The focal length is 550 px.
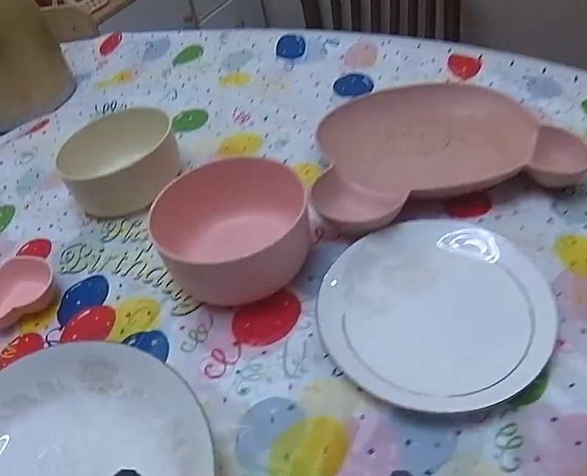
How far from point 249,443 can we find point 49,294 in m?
0.208

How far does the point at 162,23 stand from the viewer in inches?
40.81

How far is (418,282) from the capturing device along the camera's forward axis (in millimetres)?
367

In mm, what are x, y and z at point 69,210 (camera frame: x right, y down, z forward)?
(-209, -32, 492)

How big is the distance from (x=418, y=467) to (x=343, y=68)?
0.460 metres

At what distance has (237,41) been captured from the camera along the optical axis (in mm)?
698

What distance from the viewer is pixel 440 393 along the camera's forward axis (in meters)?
0.301

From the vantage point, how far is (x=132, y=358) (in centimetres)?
31.8

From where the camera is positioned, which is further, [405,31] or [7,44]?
[405,31]

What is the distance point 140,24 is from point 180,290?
0.768 meters

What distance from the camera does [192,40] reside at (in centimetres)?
72.7

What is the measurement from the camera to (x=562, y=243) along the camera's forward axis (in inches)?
14.96

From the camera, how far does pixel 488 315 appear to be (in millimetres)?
339

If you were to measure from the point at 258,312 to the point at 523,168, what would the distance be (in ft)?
0.768

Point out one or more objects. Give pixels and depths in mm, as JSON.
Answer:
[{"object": "pink sectioned plate", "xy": [448, 145], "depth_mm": 477}, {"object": "tan thermos jug", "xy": [8, 42], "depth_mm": 594}, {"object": "large white plate", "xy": [71, 441], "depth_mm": 312}, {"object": "smaller white plate", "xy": [437, 315], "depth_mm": 345}, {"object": "small pink heart dish", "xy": [15, 293], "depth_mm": 425}, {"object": "pink bowl", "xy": [234, 238], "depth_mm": 424}]

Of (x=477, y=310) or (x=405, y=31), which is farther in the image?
(x=405, y=31)

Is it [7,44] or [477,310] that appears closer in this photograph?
[477,310]

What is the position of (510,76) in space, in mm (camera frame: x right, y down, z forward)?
(235, -186, 557)
